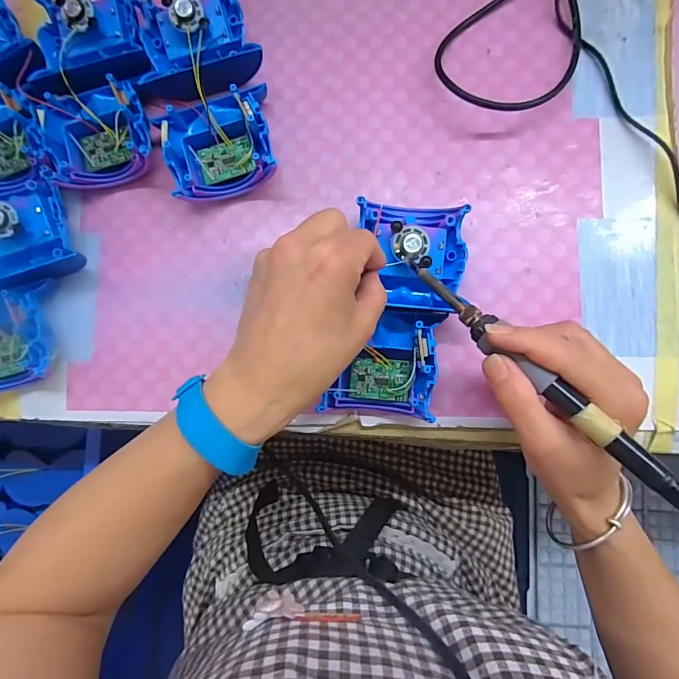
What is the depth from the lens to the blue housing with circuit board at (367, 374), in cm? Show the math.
Edges: (316, 407), (434, 419)
Physical span across the view ≈ 8.9 cm
Span in the image = sqrt((434 - 316)^2 + (419 - 407)^2) = 119 px
Focal length ≈ 400 px
Depth = focal length * physical span / span in the image = 400 * 8.9 / 119 = 29.9 cm
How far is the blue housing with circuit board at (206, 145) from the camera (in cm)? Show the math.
Edges: (163, 160), (269, 130)
Physical span across the view ≈ 8.8 cm
Span in the image = sqrt((269 - 163)^2 + (160 - 130)^2) = 110 px
Depth = focal length * physical span / span in the image = 400 * 8.8 / 110 = 32.0 cm
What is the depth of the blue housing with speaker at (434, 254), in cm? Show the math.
Edges: (413, 208), (413, 309)
Physical span across the view ≈ 7.5 cm
Span in the image = 309 - 208 = 101 px
Depth = focal length * physical span / span in the image = 400 * 7.5 / 101 = 29.7 cm
